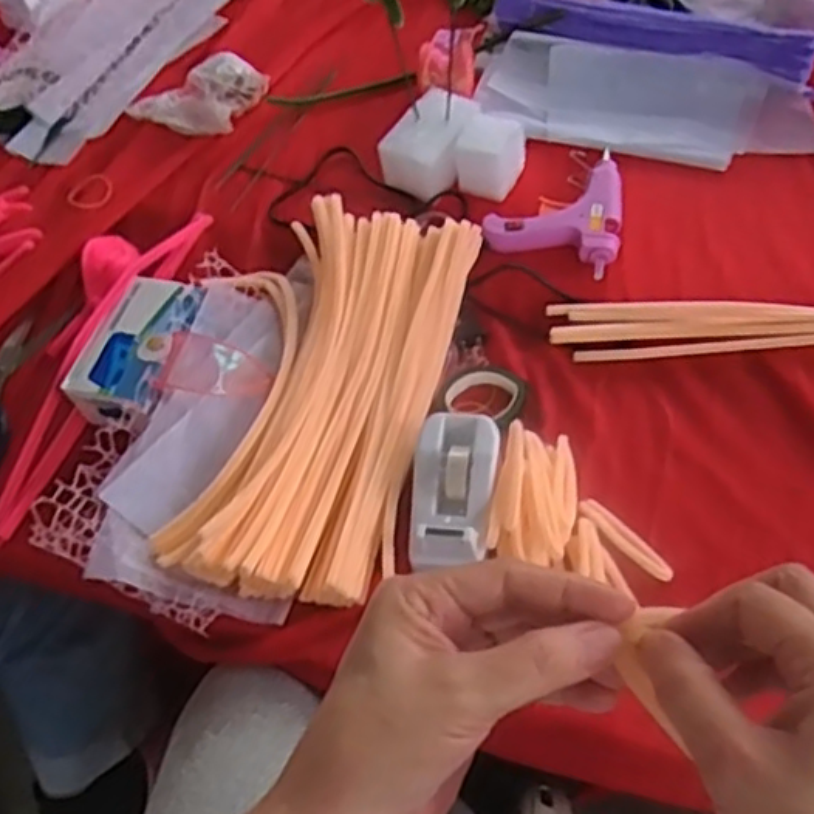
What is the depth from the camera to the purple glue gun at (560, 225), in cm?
70.1
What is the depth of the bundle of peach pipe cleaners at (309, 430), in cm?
59.9
